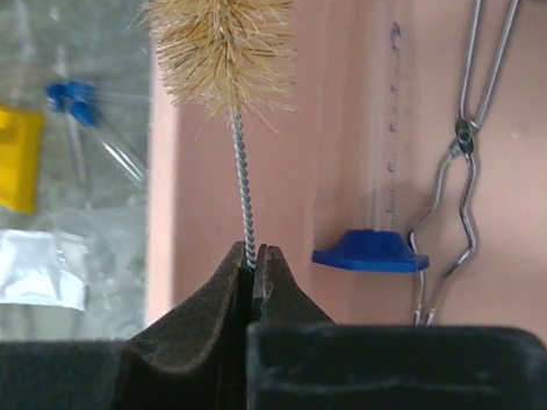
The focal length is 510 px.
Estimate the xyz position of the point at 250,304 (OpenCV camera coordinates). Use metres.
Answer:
(-0.005, 0.021, 0.107)

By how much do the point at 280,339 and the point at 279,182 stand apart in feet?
0.60

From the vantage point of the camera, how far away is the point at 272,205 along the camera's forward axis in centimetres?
21.6

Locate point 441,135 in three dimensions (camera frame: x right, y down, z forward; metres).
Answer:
(0.086, -0.036, 0.256)

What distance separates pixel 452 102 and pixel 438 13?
0.149 feet

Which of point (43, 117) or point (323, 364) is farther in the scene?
point (43, 117)

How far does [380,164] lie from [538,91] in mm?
82

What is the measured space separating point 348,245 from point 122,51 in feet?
0.69

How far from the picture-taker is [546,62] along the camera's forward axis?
0.763 ft

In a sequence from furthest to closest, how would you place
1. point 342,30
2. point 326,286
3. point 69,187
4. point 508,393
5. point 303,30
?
point 69,187 → point 326,286 → point 342,30 → point 303,30 → point 508,393

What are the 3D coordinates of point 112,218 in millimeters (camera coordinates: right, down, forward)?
(-116, 10, 364)

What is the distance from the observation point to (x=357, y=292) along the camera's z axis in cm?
28.1

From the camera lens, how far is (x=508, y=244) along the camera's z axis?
249 mm

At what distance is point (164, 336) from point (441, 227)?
0.682ft

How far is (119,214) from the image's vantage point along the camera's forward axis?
36.0 centimetres

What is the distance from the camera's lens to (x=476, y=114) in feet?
0.81

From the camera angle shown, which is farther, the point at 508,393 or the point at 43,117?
the point at 43,117

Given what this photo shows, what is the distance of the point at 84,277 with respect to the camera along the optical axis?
0.38 meters

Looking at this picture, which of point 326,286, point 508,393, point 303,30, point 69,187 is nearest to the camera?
point 508,393

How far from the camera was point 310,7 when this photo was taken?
219mm

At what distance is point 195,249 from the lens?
169 mm

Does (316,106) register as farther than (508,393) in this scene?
Yes
